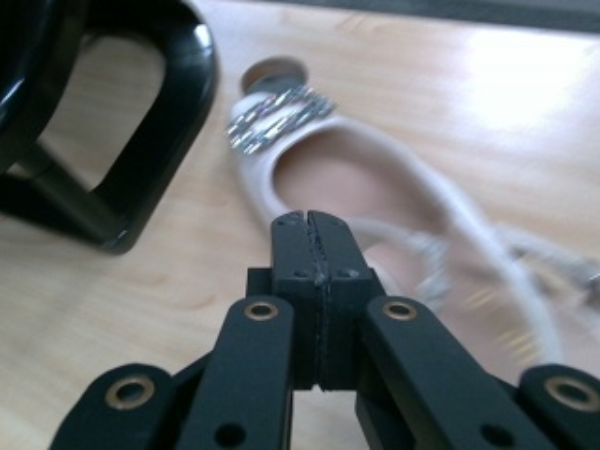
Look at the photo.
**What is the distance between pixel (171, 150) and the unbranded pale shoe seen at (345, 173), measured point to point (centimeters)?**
11.4 cm.

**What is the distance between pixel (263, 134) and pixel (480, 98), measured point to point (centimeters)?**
14.2 cm.

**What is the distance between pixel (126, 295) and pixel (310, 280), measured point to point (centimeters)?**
18.0 cm.

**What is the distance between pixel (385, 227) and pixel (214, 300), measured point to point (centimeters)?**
10.1 cm.

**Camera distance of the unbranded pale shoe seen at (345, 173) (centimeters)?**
24.6 cm.

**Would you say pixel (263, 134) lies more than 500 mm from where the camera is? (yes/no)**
No.

